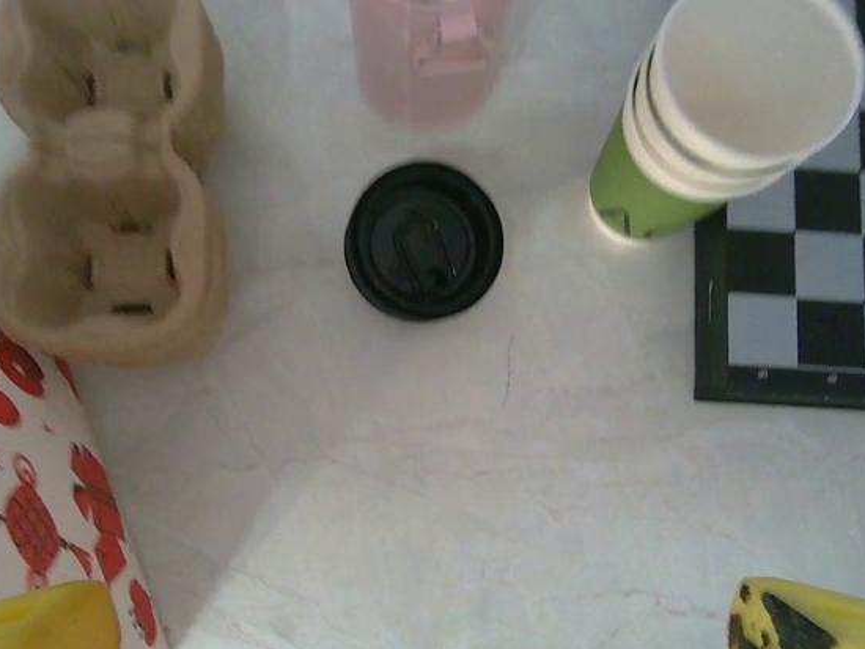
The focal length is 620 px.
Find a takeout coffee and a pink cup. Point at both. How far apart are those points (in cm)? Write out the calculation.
Takeout coffee: at (425, 242), depth ≈ 36.6 cm
Pink cup: at (428, 57), depth ≈ 33.0 cm
Offset in the image plane ≈ 9.2 cm
Depth offset = 36.6 - 33.0 = 3.6 cm
Straight-line distance = sqrt(offset in the image plane^2 + depth offset^2) = sqrt(9.2^2 + 3.6^2) = 9.9 cm
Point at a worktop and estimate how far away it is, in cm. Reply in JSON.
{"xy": [544, 519], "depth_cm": 37.4}
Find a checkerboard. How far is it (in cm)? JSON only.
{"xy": [815, 300], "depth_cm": 35.4}
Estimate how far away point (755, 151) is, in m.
0.259
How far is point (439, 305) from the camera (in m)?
0.354
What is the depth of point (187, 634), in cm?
36.1
